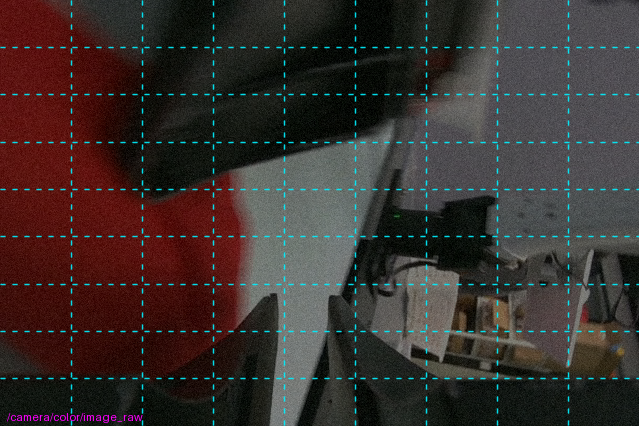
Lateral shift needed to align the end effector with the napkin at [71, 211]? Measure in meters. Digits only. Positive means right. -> -0.056
